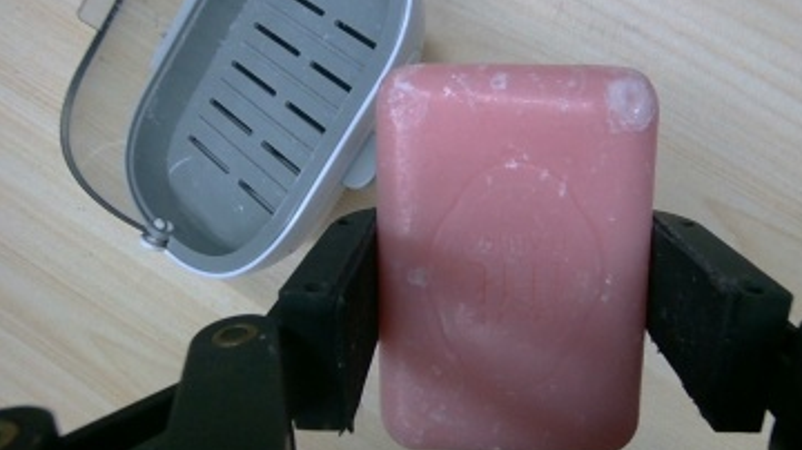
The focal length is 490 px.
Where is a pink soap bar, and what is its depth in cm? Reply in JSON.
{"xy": [517, 141], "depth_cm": 8.1}
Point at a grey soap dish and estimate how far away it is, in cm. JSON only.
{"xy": [255, 36], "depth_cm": 18.0}
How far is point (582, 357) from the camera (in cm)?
8.6
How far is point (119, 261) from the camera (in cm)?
22.2
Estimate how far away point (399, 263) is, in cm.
8.5
